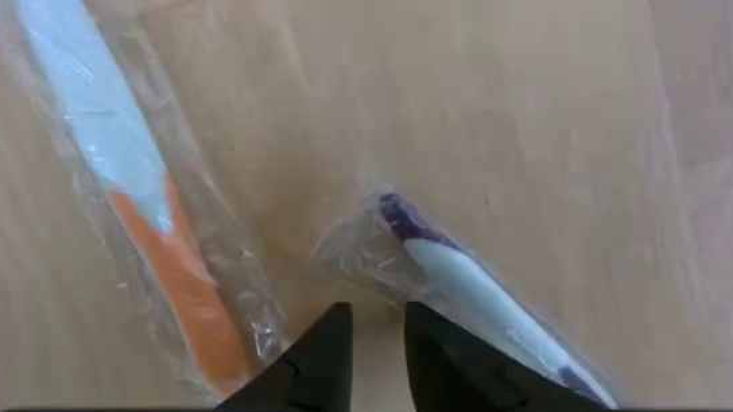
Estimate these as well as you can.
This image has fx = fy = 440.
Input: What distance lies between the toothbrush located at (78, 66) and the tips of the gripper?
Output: 8.8 cm.
